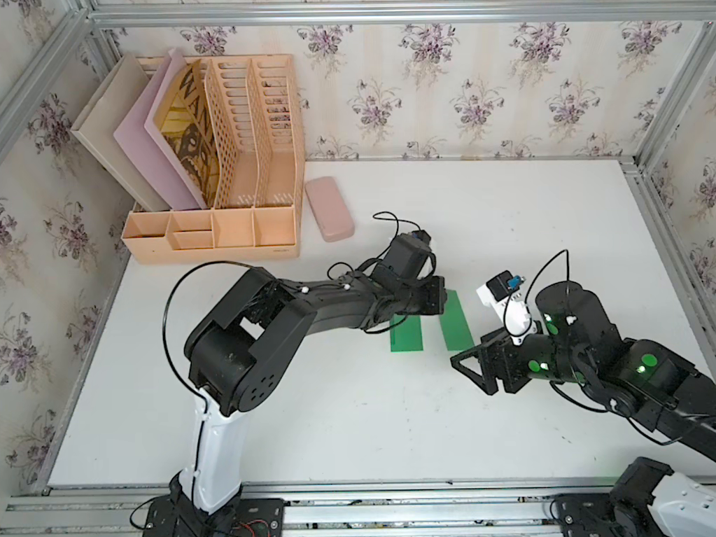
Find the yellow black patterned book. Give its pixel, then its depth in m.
(185, 120), 1.000 m
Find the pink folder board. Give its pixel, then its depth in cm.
(139, 127), 86.9 cm
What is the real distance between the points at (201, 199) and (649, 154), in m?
1.04
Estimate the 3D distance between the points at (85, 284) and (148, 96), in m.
0.38
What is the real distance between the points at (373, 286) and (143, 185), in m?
0.51
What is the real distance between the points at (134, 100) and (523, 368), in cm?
78.2
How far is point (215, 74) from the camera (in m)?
1.06
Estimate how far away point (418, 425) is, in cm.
86.2
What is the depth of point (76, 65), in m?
0.97
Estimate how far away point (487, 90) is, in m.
1.14
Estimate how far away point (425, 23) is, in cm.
102.9
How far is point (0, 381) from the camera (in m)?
0.77
